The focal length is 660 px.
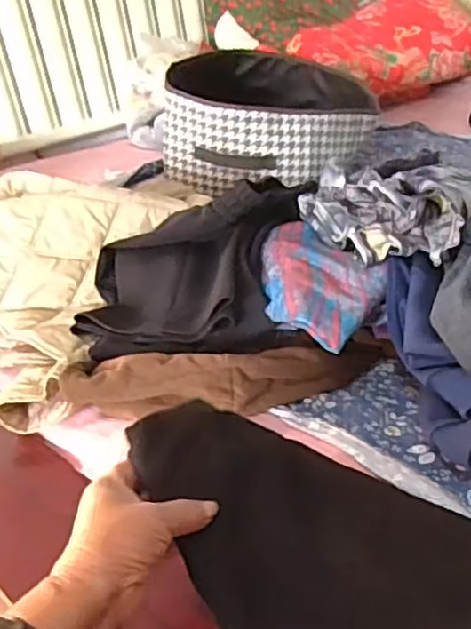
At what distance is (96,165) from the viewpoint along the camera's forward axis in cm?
175.3

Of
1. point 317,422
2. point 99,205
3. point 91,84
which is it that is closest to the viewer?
point 317,422

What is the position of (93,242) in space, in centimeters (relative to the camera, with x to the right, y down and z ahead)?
(-18.0, -9.0, 89.2)

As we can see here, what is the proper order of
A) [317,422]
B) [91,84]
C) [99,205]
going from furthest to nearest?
[91,84] > [99,205] > [317,422]

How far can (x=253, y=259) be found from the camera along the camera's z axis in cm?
73.9

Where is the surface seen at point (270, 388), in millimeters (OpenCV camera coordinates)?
(36, 75, 660)

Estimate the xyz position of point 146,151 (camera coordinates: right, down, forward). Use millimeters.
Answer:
(-215, -399, 1709)

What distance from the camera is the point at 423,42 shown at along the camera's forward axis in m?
1.720

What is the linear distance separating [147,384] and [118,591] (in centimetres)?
28.5

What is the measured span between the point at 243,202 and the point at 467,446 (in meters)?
0.374

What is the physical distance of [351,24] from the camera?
5.577ft

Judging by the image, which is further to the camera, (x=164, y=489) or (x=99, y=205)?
(x=99, y=205)

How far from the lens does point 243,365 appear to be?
65.3 centimetres

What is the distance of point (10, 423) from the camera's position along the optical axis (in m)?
0.728

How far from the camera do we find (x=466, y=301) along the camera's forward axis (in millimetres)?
549

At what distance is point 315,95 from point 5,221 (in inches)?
32.05

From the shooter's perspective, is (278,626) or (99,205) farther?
(99,205)

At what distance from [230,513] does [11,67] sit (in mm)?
1409

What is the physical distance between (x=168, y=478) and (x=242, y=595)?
0.094 meters

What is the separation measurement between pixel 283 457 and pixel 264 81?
3.658ft

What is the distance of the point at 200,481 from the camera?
474mm

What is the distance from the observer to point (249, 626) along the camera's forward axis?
426 mm

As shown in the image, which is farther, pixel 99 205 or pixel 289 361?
pixel 99 205
